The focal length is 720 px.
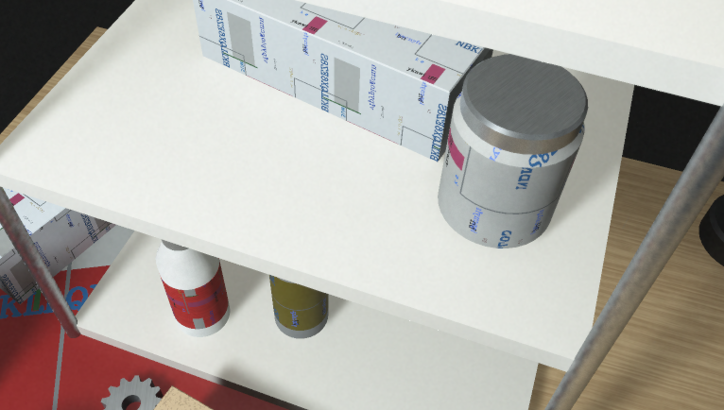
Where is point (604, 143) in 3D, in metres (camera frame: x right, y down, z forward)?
(0.172, -0.044, 0.508)

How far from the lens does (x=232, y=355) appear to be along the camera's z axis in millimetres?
626

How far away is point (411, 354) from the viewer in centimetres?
63.2

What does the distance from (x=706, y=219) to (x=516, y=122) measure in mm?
451

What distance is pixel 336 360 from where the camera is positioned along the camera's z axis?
24.67 inches

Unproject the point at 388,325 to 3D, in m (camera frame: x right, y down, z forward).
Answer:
(0.024, 0.109, 0.650)

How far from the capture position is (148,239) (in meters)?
0.700

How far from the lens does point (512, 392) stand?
2.012 feet

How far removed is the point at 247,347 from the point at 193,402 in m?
0.095

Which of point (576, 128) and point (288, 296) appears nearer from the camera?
point (576, 128)

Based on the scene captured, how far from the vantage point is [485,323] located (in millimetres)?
415

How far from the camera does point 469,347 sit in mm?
639

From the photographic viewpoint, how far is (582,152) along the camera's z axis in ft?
1.645

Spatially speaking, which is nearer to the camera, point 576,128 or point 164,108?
point 576,128

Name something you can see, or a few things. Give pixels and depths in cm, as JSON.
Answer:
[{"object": "bottle", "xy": [194, 288], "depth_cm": 57.5}, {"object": "box", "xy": [339, 61], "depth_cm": 47.3}, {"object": "gear", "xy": [125, 399], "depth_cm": 60.1}, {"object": "jar", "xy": [510, 149], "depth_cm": 37.7}]

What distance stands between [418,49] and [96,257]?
410 mm

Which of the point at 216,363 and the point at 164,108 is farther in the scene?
the point at 216,363

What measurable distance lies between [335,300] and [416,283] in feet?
0.801
